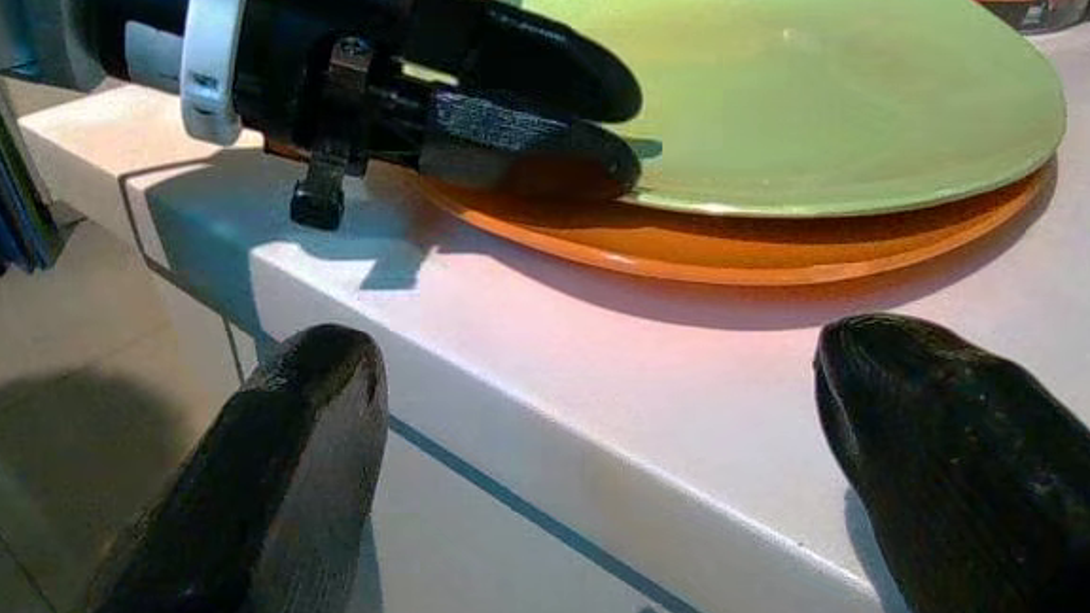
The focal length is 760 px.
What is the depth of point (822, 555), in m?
0.138
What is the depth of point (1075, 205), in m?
0.225
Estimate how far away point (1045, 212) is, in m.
0.222
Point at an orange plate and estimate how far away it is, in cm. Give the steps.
Position in the image: (610, 235)
Edges: (499, 235), (1001, 225)
Size in pixels = √((1001 − 499)² + (235 − 225)²) = 502 px
Actual size ≈ 13.1 cm
Distance from the camera = focal length × actual size ÷ size in pixels = 760 × 13.1 ÷ 502 = 19.8 cm
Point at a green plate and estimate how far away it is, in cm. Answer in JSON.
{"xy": [820, 84], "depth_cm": 28.2}
